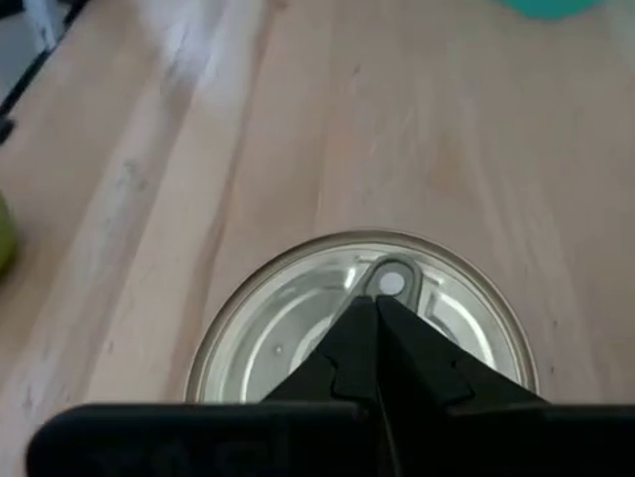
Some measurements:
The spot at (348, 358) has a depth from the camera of 7.1 centimeters.
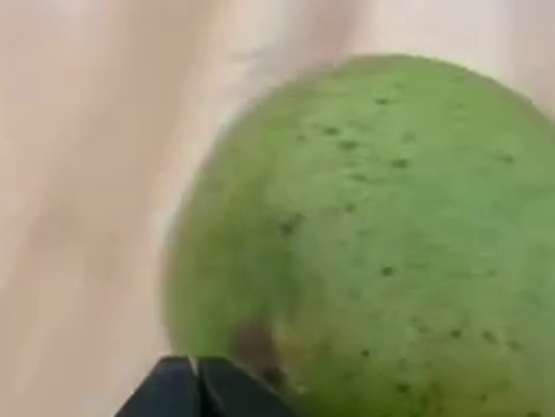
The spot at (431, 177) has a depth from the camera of 11.2 centimeters.
